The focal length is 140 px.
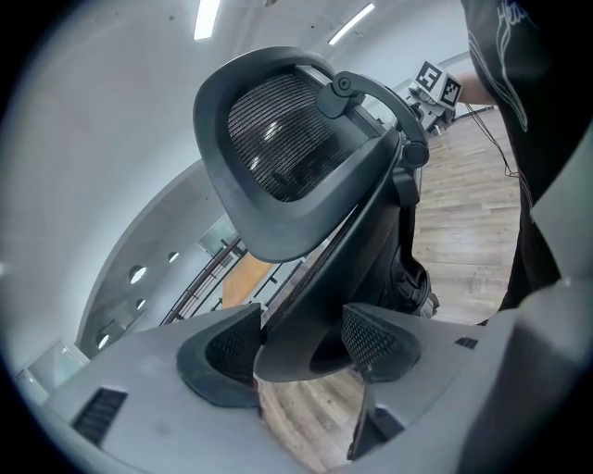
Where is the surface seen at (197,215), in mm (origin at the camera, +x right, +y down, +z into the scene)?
(-4367, -918, 5309)

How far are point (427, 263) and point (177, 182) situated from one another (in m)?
2.943

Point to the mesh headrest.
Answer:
(277,139)

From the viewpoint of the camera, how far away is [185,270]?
19.042ft

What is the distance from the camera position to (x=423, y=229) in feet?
3.594

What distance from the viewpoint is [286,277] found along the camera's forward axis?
2.129m

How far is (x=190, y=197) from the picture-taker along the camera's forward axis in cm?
430.0

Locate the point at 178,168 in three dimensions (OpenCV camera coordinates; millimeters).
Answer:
(-1591, -898, 1417)

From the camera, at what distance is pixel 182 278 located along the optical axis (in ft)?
18.445

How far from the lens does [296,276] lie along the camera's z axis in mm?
2108

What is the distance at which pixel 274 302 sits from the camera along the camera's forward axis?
1.952 meters

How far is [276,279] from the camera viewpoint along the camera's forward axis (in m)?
2.136
